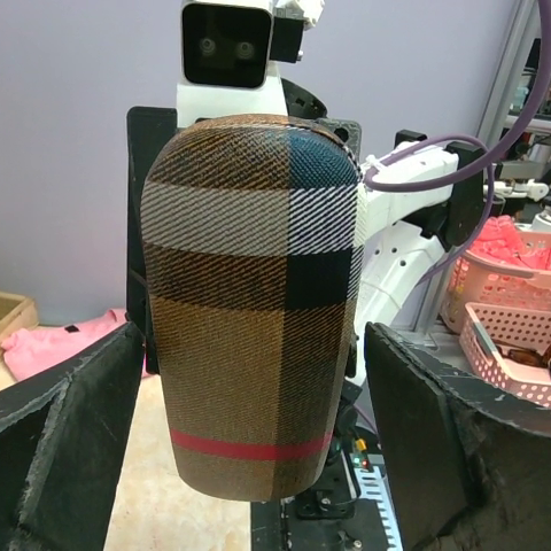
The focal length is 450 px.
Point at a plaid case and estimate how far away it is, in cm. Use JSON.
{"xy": [253, 243], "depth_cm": 11.0}
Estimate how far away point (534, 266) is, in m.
0.917
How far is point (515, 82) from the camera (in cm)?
65.2
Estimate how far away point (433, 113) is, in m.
0.684
